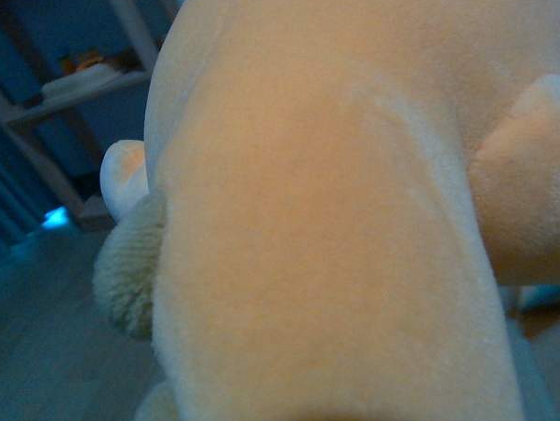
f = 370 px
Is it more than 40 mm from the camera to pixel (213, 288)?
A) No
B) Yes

B) Yes

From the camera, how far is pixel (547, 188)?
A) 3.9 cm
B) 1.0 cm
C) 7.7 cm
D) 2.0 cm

C) 7.7 cm

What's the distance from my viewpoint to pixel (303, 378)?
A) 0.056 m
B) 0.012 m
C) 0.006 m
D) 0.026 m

A) 0.056 m

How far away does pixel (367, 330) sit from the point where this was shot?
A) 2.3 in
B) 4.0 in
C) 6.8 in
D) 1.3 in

A) 2.3 in

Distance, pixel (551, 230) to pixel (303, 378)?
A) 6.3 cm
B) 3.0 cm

A) 6.3 cm

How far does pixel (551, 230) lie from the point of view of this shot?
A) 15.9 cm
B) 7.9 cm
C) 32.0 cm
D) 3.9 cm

B) 7.9 cm

